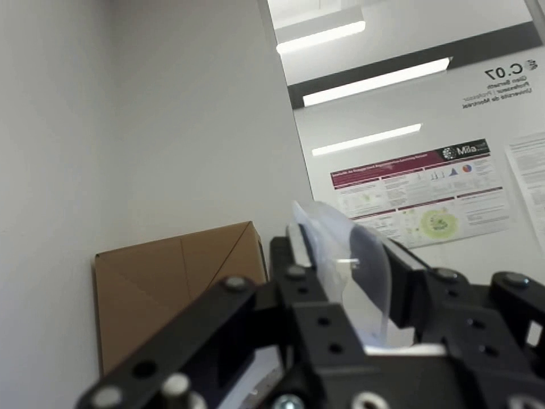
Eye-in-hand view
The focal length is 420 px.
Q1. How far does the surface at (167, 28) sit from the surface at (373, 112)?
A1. 1.64 m

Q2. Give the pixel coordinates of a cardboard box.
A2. (170, 278)

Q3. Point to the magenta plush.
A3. This photo doesn't show any magenta plush.

